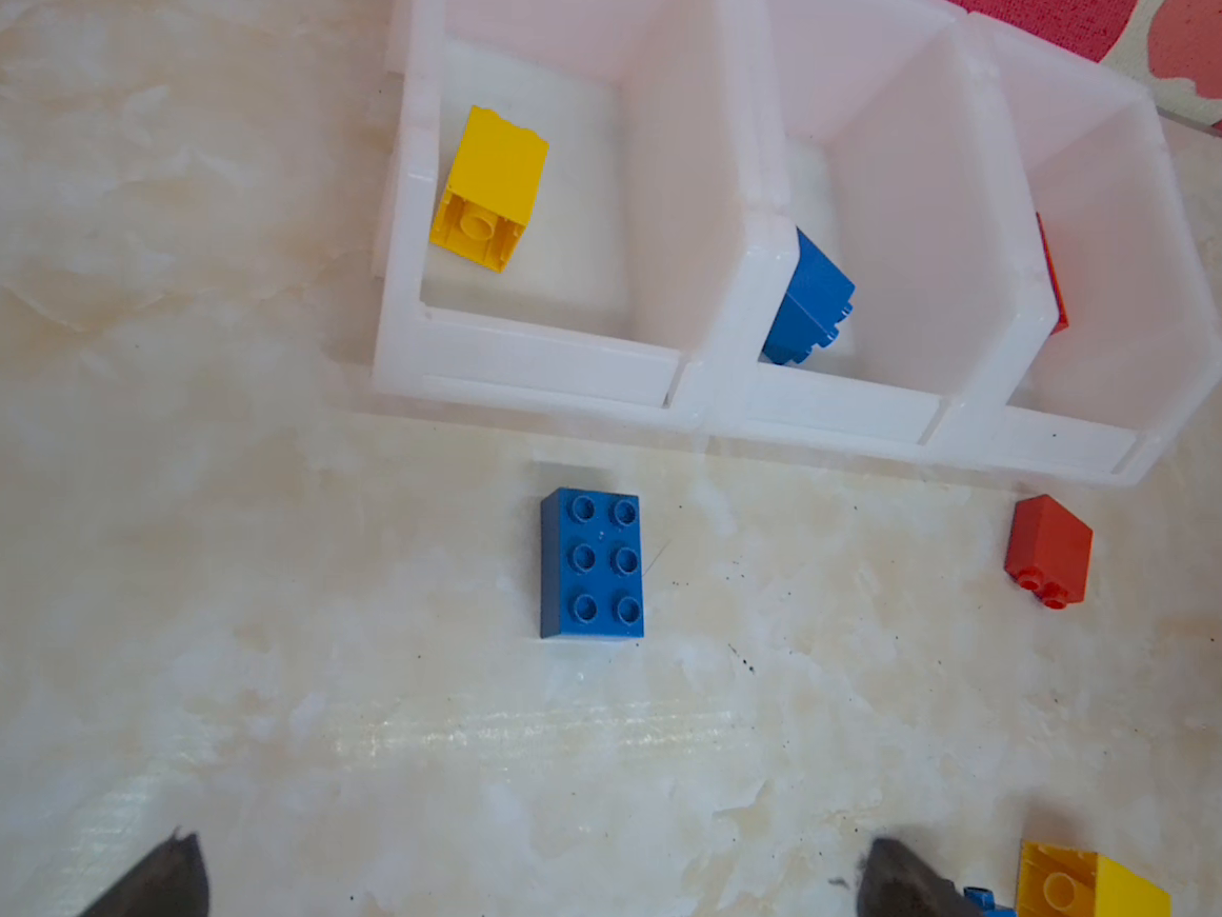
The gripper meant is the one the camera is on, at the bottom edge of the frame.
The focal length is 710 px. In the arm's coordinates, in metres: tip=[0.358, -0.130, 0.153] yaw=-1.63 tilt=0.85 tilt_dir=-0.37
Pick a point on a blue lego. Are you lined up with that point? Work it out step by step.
Blue lego: at (591, 523)
Where the gripper would land if lowered vertically: (379, 791)
Offset right in the picture ~ 0.066 m
Offset up in the picture ~ 0.081 m
Picture right, in the arm's axes = (cos(yaw), sin(yaw)) = (cos(-1.63), sin(-1.63)) = (-0.059, -0.998)
Picture up, in the arm's axes = (-sin(yaw), cos(yaw)) = (0.998, -0.059)
Move = offset right * picture right + offset up * picture up = 0.066 * (-0.059, -0.998) + 0.081 * (0.998, -0.059) = (0.077, -0.071) m
Target = tip + move = (0.358, -0.130) + (0.077, -0.071) = (0.435, -0.201) m
Length of the move = sqrt(0.077**2 + (-0.071)**2) = 0.105 m
Lined up (within 0.02 m)? 0.105 >= 0.02, so no
